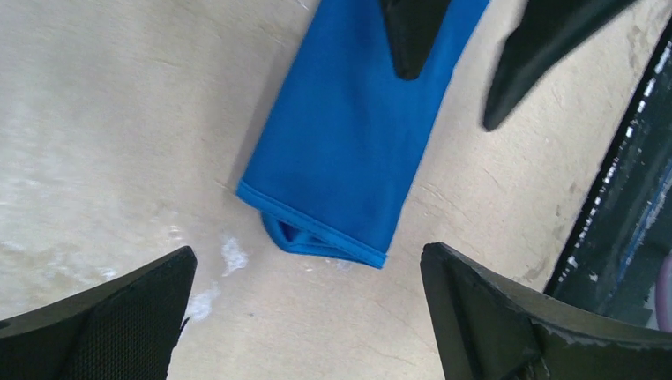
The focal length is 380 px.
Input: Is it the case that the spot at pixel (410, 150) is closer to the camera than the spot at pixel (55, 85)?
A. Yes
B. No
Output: B
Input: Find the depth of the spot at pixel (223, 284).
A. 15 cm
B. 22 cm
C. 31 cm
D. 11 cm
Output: B
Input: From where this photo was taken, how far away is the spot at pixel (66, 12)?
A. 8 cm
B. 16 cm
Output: B
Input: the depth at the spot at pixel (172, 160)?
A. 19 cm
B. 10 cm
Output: A
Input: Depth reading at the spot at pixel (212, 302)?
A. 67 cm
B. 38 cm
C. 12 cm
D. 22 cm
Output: D
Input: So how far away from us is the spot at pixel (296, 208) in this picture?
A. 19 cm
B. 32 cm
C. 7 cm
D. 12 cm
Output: A
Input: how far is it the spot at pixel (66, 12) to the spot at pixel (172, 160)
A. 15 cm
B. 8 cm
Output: B
